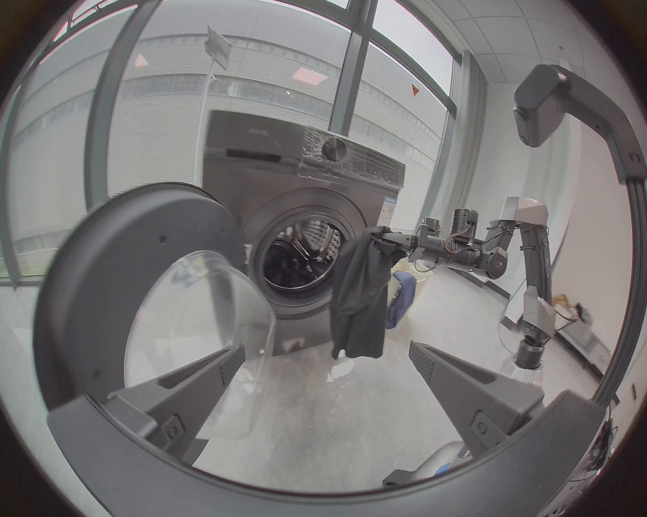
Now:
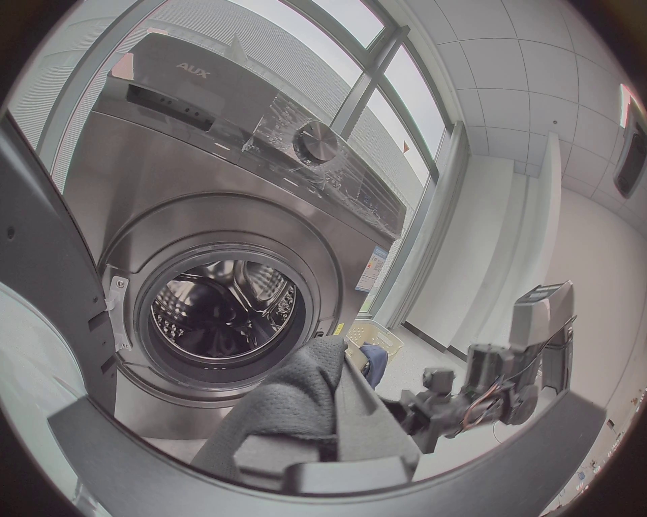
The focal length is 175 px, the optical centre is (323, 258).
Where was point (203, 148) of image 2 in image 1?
[279, 172]
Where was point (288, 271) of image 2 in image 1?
[333, 222]
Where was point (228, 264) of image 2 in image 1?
[289, 229]
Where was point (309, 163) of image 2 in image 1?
[332, 162]
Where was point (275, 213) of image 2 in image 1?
[321, 193]
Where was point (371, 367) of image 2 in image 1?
[402, 288]
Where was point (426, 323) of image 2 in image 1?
hidden
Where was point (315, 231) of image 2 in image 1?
[344, 197]
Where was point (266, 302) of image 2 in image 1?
[318, 250]
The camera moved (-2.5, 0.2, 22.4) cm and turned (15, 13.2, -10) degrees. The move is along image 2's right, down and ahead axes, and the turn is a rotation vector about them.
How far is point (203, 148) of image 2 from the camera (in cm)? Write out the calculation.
Same point in image 1: (279, 172)
Lens distortion: too large to triangulate
Depth by eye ≈ 15.0 cm
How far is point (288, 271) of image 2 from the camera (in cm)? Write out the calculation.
Same point in image 1: (333, 222)
Lens distortion: small
With the camera's turn undone = (333, 222) rotated by (-15, -13.2, 10) degrees = (295, 267)
Shift in x = 295 - 288 = 7 px, too small to triangulate
Depth by eye ≈ 27.7 cm
